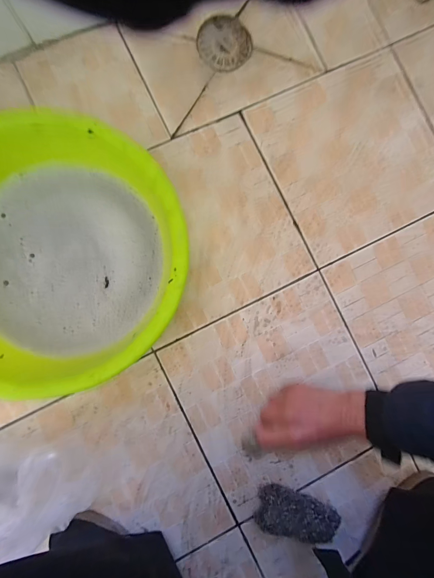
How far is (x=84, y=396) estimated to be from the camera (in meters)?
0.440

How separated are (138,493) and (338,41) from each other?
0.837m

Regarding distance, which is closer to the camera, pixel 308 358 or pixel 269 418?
pixel 269 418

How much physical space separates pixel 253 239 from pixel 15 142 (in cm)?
35.9

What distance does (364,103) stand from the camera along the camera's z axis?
501mm

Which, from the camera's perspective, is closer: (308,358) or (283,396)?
(283,396)

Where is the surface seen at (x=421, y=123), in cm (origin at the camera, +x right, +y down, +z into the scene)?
(37.0, -29.9, 50.9)

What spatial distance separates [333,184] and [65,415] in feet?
1.914

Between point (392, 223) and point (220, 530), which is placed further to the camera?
point (392, 223)

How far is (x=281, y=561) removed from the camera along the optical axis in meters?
0.456

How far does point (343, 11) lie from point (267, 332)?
0.591 meters

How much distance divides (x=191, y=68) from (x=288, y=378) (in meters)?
0.556

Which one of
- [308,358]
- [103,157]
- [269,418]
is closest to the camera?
[103,157]

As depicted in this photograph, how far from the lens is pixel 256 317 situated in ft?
1.525

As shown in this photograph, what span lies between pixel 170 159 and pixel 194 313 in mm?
259

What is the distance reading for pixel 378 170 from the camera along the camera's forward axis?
19.47 inches

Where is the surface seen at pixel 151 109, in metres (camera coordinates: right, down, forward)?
(-0.110, -0.303, 0.474)

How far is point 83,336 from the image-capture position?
0.401 meters

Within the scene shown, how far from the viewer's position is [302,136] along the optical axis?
0.490 metres

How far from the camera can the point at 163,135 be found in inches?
18.68

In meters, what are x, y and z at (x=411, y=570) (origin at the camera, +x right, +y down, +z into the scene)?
(0.259, 0.376, 0.375)

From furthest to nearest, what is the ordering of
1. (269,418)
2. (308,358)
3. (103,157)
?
(308,358)
(269,418)
(103,157)

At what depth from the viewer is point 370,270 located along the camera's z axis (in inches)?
19.17
